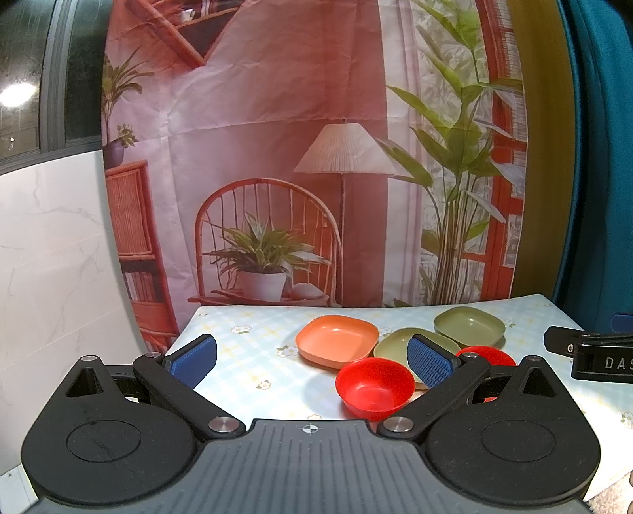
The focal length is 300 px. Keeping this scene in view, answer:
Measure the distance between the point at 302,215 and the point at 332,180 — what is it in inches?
4.56

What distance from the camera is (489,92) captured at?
54.4cm

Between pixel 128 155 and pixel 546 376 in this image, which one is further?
pixel 128 155

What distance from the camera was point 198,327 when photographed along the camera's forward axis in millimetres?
653

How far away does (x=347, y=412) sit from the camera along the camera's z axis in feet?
1.35

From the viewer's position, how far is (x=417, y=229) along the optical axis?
71.0 centimetres

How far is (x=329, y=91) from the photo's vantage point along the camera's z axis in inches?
24.04

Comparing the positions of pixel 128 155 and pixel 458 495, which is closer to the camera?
pixel 458 495

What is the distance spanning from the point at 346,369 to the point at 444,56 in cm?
73.4

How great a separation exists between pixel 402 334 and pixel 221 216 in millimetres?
539

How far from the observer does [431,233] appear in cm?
70.7

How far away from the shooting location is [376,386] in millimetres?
446

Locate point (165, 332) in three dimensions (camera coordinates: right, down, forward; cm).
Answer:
(-50.7, 23.1, 93.5)

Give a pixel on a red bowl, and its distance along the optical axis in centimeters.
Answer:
(374, 388), 44.5 centimeters

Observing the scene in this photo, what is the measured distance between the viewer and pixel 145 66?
0.61m

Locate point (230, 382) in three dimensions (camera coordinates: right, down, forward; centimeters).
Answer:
(-14.1, 20.3, 48.1)

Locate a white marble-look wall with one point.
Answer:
[51,257]

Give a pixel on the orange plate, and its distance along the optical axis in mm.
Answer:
[337, 343], 574 mm

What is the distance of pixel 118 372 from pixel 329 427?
75 mm
